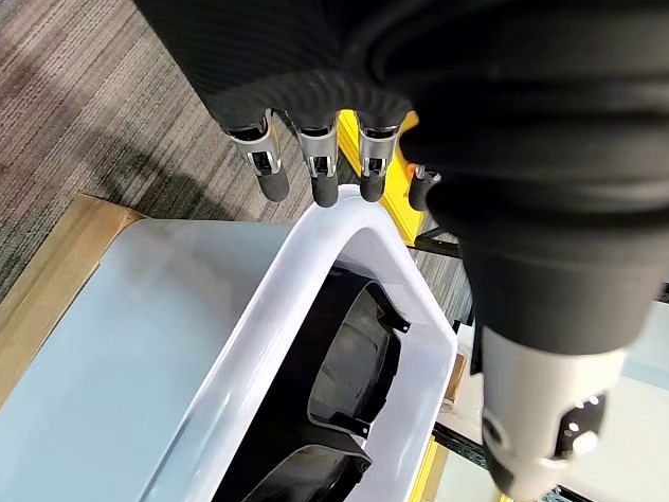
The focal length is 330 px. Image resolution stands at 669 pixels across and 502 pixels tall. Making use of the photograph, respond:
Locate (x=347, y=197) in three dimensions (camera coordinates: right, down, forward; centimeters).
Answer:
(0.8, -3.2, 20.4)

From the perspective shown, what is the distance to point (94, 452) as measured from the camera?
0.662 ft

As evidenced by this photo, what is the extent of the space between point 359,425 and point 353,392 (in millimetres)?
39

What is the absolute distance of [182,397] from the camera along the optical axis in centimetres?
19.1

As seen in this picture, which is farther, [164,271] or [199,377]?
[164,271]

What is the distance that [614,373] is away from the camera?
0.194ft

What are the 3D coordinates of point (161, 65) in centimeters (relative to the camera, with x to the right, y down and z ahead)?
(-27.7, -29.7, 56.0)

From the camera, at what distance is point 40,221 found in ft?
1.546

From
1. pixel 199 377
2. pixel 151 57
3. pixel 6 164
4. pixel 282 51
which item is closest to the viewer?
pixel 282 51

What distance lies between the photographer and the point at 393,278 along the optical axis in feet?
1.007

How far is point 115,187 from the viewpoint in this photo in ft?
1.757

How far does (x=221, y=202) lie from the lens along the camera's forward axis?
682 millimetres

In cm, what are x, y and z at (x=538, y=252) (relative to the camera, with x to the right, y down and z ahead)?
(3.1, 0.0, 5.0)

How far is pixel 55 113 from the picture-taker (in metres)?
0.467

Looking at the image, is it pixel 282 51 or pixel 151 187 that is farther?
pixel 151 187

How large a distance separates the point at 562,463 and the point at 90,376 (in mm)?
297

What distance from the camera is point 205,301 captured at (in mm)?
231

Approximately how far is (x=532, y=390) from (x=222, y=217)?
688mm

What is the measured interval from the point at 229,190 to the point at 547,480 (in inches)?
27.36

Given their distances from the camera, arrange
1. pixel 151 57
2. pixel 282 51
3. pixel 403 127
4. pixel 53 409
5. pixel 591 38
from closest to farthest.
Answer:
pixel 591 38
pixel 282 51
pixel 53 409
pixel 403 127
pixel 151 57

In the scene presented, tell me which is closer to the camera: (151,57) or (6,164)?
(6,164)

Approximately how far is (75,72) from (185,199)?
22.6cm

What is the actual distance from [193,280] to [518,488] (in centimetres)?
23.6
